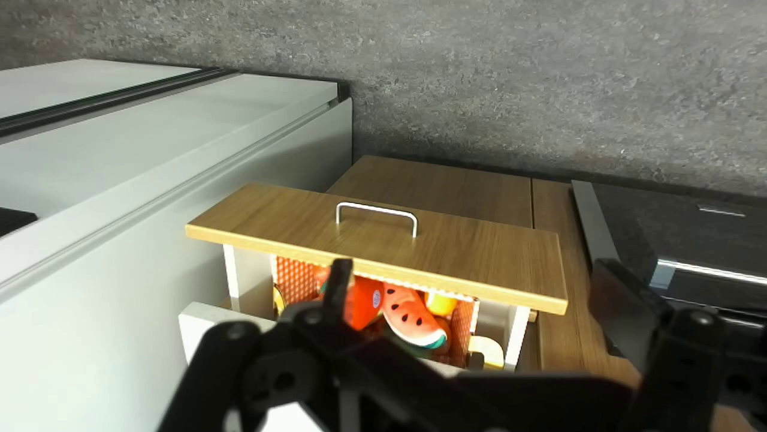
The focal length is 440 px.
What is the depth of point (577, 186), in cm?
100.6
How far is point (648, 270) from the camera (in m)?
0.684
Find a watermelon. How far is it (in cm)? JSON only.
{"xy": [411, 321], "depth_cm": 54.1}
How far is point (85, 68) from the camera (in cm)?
122.1
